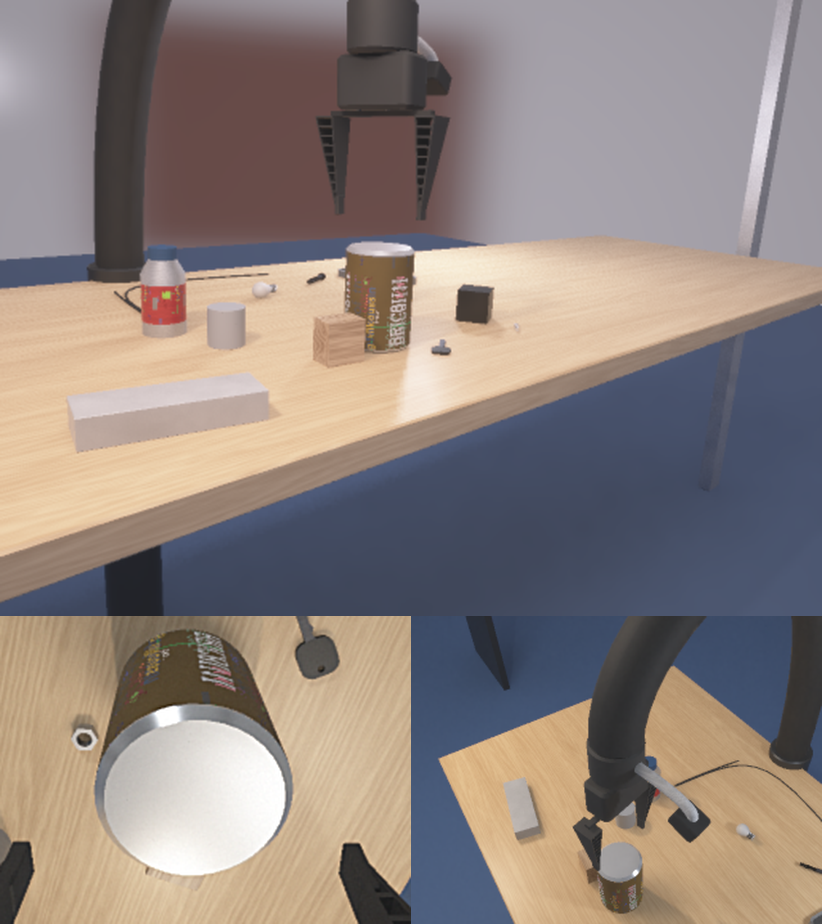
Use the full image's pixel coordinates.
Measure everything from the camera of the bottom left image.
Tell me how far into the scene the surface at column 276, row 681 sits, measured from the camera. Report lengths in cm. No need to be exact. Digits only.
30

Could you check which is nearer to the camera, the surface at column 378, row 714 or the can near column 192, row 758?
can near column 192, row 758

Work out how far the key near column 312, row 645 is from the camera's viewpoint. Report lengths in cm. No need to be exact. Digits only.
29

Please verify whether the lens is less than 70 centimeters from the nut near column 81, row 743. Write 1 for yes and 0 for no.
1

